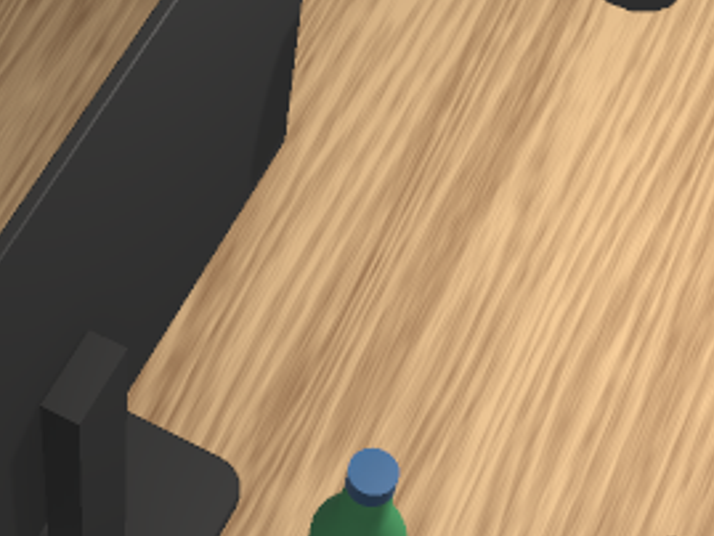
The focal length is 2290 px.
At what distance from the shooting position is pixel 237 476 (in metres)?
1.556

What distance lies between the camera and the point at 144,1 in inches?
69.12

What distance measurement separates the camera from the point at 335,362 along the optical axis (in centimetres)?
161.7

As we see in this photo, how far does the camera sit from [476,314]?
64.82 inches

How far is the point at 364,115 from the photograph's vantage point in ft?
5.651
